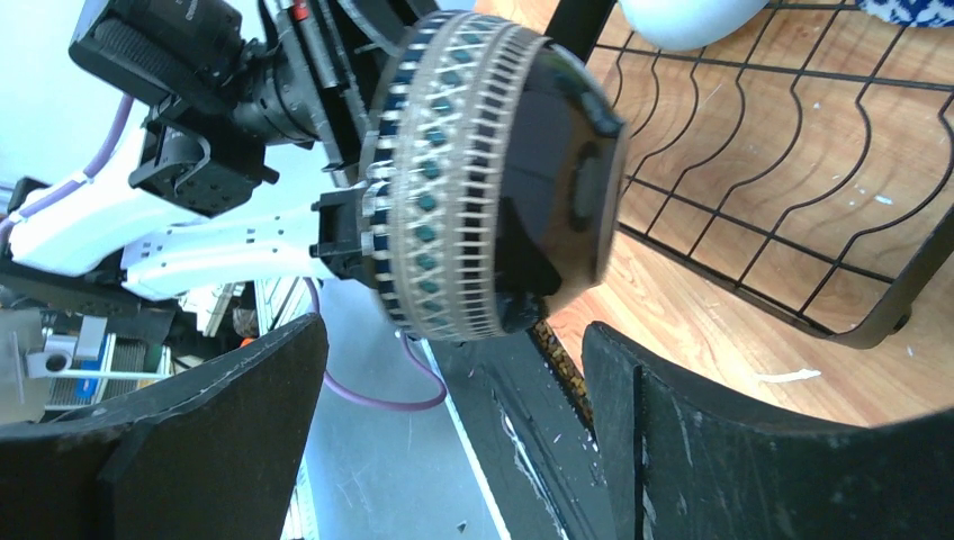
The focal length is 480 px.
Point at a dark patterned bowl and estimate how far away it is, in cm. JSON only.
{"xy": [495, 156], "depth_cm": 11.7}
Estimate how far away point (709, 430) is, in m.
0.07
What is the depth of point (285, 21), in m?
0.20
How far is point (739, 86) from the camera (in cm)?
31.5
